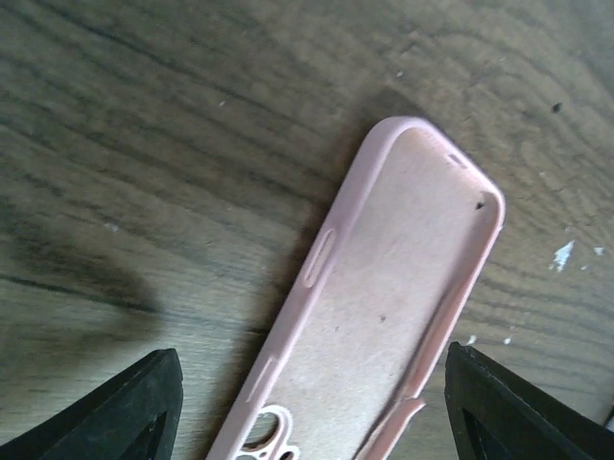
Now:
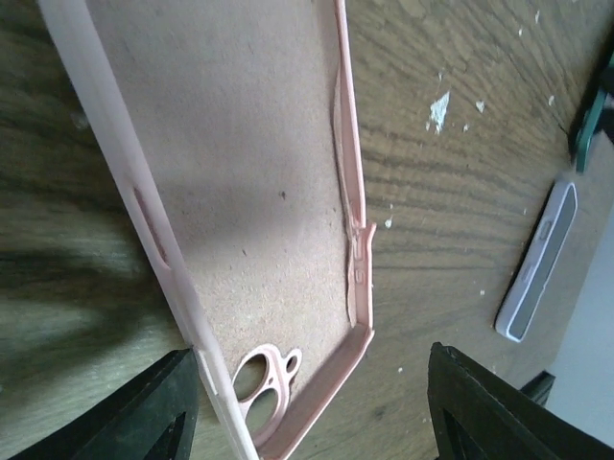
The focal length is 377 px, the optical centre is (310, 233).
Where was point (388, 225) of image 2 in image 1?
[506, 342]
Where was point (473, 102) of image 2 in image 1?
[593, 247]
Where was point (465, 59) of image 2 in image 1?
[590, 216]
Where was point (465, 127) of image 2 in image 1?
[583, 268]
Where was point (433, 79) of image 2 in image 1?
[561, 231]
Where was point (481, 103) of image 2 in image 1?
[600, 249]
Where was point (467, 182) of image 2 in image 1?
[579, 312]
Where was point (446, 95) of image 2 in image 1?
[570, 243]
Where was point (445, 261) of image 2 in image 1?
[549, 379]
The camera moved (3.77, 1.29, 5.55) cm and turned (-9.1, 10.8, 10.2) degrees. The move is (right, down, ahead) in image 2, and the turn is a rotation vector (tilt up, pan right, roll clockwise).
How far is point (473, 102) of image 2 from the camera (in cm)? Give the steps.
Same point in image 1: (593, 247)
Lens distortion: small
Without the rotation = (593, 247) rotated by (9.1, -10.8, -10.2) degrees = (491, 149)
Shift in y = 149 - 102 = 47 px
Pixels from centre = 149 - 233 = -84 px
Depth = (focal length * move down - pixels from centre * move ahead) / shift = (377 * 1.29 - (-84) * 5.55) / 47 = (486.33 - (-466.2)) / 47 = 952.53 / 47 = 20.3 cm
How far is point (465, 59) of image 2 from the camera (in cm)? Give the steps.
Same point in image 1: (590, 216)
Lens distortion: small
Without the rotation = (590, 216) rotated by (9.1, -10.8, -10.2) degrees = (487, 121)
Shift in y = 121 - 59 = 62 px
Pixels from centre = 121 - 233 = -112 px
Depth = (focal length * move down - pixels from centre * move ahead) / shift = (377 * 1.29 - (-112) * 5.55) / 62 = (486.33 - (-621.6)) / 62 = 1107.93 / 62 = 17.9 cm
